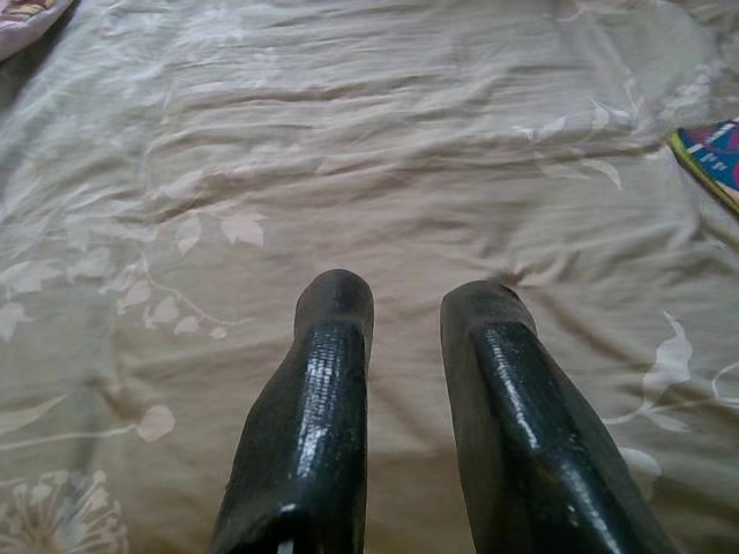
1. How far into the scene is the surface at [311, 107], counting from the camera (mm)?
421 millimeters.
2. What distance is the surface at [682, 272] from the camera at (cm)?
30.4 centimeters.
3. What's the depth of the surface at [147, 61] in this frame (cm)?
47.4 centimeters.
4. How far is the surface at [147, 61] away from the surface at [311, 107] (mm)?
195 millimeters.
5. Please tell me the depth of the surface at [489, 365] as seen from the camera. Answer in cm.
6.6 centimeters.
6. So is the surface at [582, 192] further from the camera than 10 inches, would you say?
Yes.
